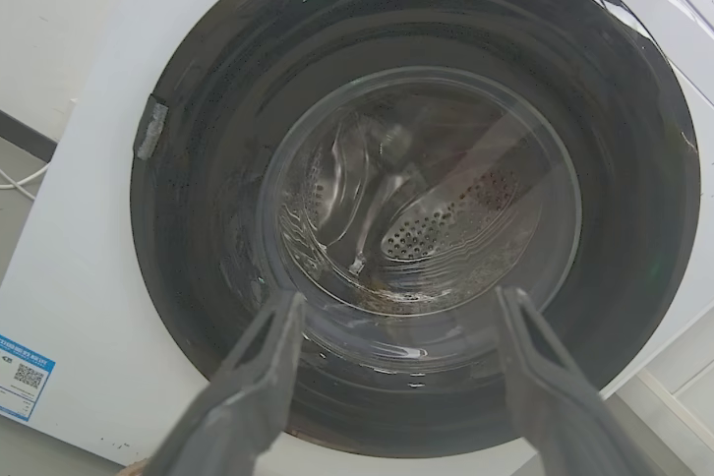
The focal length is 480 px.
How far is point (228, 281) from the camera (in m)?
0.459
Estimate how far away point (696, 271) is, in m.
0.494
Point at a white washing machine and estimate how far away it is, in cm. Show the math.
Pixel: (403, 121)
Edge pixels: (97, 57), (712, 303)
Apparent span = √((712 - 97)² + (303 - 57)²) = 662 px
True span ≈ 62.4 cm
Depth = focal length · true span / apparent span = 480 · 62.4 / 662 = 45.2 cm
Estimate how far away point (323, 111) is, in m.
0.420
